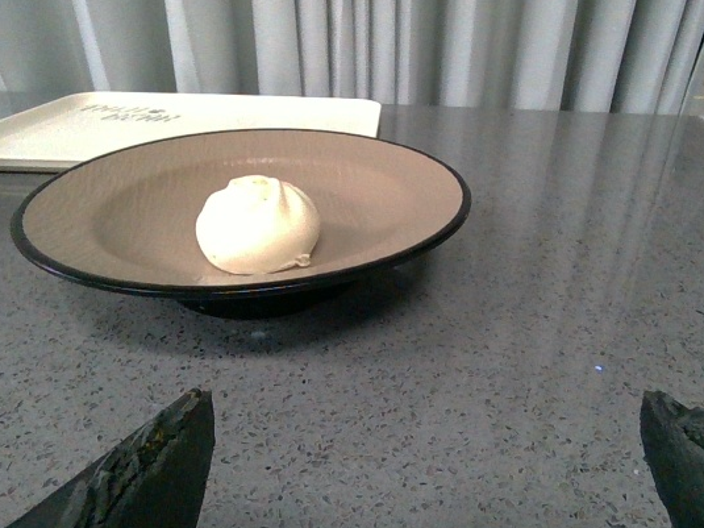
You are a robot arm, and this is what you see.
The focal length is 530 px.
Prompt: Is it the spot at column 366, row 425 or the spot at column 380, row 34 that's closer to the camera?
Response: the spot at column 366, row 425

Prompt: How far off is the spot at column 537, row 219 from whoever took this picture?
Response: 14 inches

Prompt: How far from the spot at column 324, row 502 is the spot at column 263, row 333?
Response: 4 inches

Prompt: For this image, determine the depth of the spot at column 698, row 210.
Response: 15 inches

